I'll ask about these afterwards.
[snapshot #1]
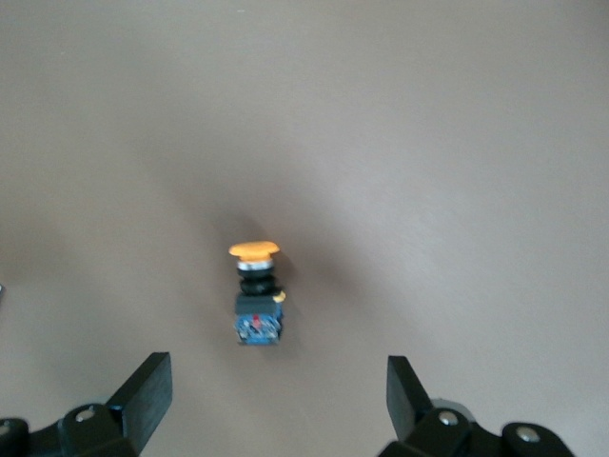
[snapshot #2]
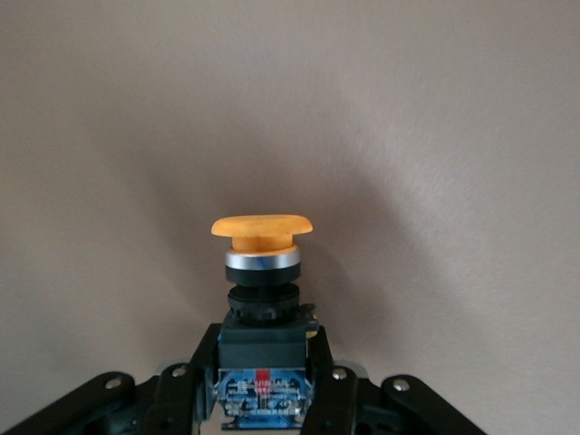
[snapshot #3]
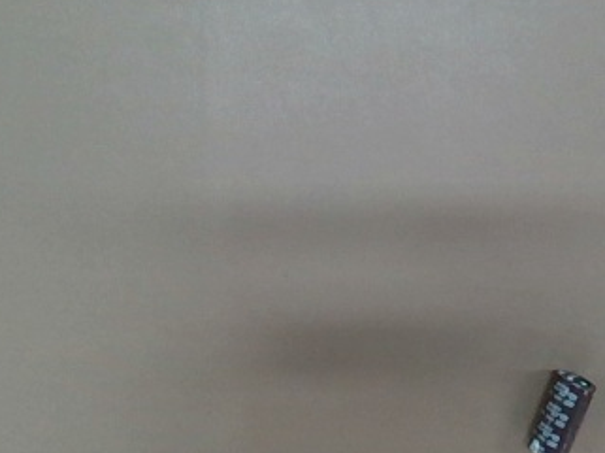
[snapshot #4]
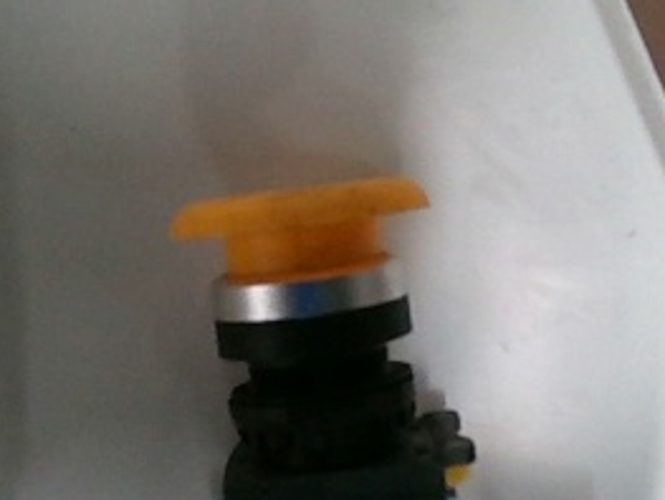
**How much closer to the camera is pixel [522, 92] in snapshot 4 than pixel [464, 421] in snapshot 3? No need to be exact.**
0.36 metres

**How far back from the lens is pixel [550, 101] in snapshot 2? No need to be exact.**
about 0.14 metres

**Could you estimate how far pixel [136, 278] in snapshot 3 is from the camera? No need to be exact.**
about 0.53 metres

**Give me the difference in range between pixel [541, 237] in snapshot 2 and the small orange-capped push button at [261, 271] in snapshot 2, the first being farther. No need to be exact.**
about 0.02 metres

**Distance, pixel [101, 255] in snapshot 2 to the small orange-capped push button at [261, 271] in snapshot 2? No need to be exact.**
about 0.10 metres

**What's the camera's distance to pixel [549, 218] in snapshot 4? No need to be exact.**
about 0.17 metres

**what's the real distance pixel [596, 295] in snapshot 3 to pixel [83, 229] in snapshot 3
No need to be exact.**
about 0.37 metres

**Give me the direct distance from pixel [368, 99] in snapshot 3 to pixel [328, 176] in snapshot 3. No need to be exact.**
about 0.06 metres

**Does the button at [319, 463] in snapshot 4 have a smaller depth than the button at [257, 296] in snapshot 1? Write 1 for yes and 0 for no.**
1

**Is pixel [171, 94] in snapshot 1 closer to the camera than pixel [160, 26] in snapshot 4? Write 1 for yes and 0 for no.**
0

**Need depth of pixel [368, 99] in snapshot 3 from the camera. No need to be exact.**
about 0.50 metres

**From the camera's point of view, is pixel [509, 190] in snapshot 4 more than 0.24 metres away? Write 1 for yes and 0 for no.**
0

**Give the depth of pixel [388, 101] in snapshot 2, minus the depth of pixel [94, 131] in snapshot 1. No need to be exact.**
-0.17 metres

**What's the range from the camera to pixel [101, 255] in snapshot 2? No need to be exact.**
about 0.18 metres

